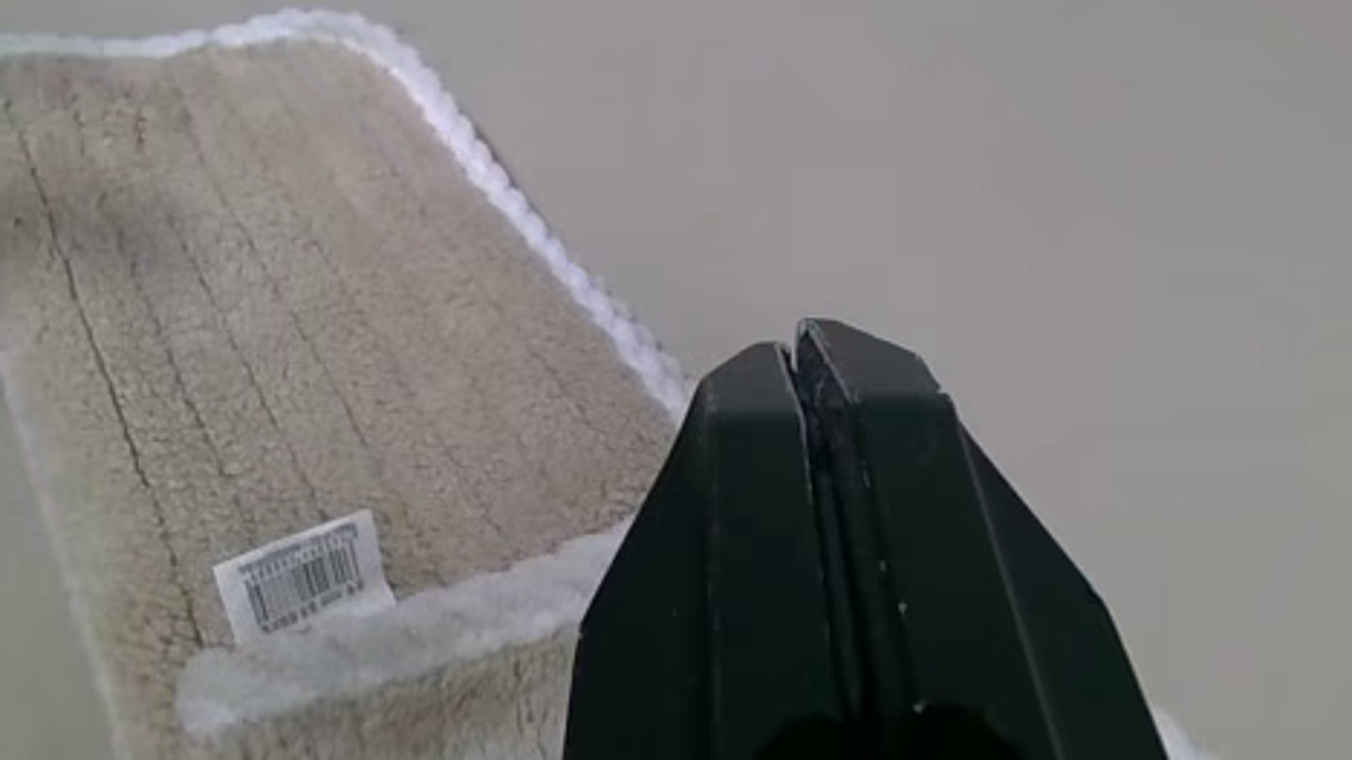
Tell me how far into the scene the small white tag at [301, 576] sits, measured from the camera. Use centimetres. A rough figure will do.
18 centimetres
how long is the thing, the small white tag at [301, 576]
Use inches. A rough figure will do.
1 inch
